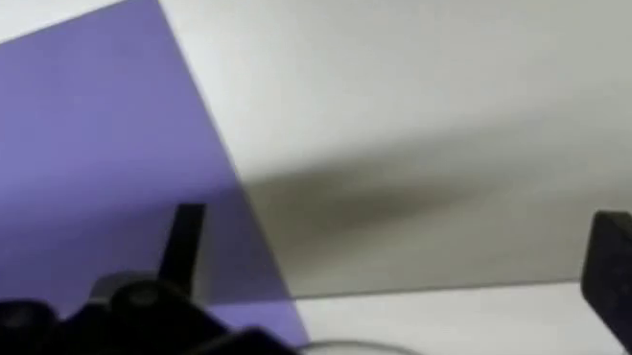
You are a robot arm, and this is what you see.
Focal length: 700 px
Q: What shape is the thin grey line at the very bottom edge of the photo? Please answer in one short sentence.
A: It is curved, like a shallow arch.
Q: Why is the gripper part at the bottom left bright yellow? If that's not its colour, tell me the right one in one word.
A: Black
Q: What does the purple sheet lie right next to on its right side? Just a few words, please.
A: A pale, greyish surface
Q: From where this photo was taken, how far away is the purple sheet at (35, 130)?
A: 46.1 centimetres.
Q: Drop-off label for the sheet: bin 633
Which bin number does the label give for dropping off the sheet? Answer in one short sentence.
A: The label says bin 633.
